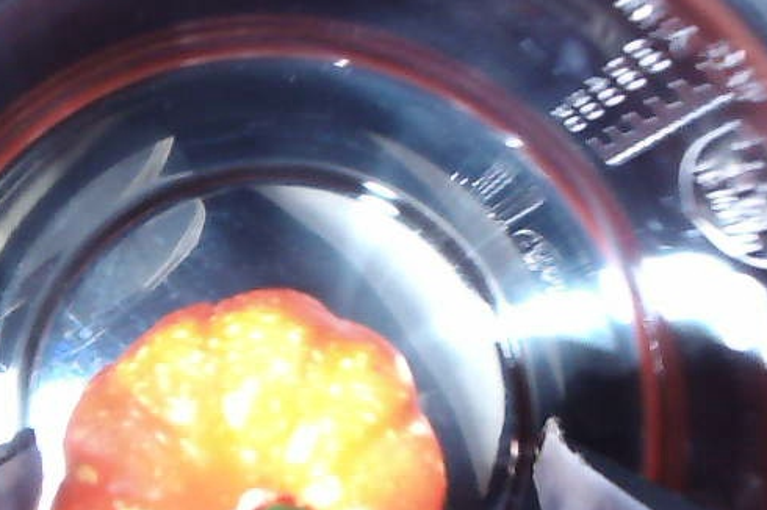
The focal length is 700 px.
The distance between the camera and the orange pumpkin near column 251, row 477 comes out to 11.1 cm.
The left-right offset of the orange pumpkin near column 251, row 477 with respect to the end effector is 0.7 cm left.
